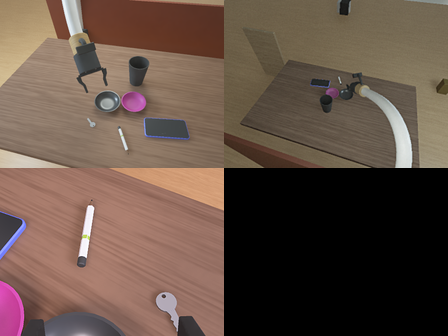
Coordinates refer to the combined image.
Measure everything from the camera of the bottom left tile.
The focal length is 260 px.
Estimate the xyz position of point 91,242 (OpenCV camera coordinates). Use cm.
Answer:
(-2.3, -1.0, 28.9)

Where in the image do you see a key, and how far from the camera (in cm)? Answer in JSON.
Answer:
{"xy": [168, 306], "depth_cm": 23.8}

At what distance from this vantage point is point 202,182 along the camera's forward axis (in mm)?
1645

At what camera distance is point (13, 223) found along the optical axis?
30.2cm

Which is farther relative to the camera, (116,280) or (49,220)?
(49,220)

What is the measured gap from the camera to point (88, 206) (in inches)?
12.16

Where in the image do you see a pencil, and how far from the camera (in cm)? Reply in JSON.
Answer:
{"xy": [85, 236], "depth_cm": 28.4}

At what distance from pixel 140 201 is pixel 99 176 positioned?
2.88 inches

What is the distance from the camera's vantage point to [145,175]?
1719 mm

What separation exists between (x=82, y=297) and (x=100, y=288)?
0.019 m

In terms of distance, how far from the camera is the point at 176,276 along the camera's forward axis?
0.849 feet

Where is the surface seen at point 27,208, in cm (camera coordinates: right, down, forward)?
(-10.8, -5.6, 32.6)

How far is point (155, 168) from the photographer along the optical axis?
5.755ft

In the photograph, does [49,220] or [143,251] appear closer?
[143,251]

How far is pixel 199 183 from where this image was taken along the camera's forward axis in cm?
164.4

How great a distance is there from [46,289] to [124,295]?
0.079 metres

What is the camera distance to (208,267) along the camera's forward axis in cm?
26.2

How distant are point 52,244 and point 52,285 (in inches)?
2.07
